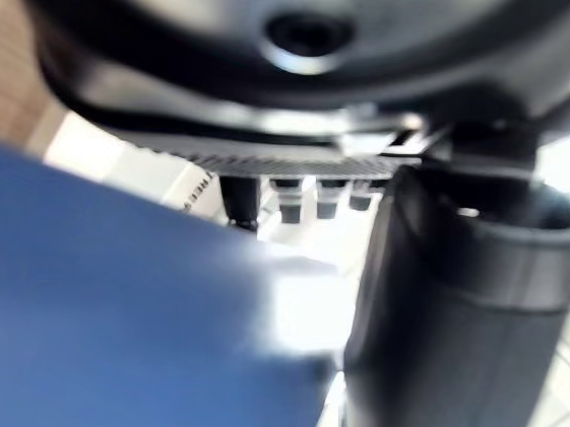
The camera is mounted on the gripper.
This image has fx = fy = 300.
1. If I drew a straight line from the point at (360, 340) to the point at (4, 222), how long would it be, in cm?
8.0 centimeters
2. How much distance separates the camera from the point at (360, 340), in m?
0.065 meters
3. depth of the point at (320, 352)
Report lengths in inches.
3.7 inches
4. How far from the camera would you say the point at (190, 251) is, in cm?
8.0 centimeters
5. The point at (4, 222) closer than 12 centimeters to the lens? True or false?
true
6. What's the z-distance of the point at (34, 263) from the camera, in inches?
2.7 inches
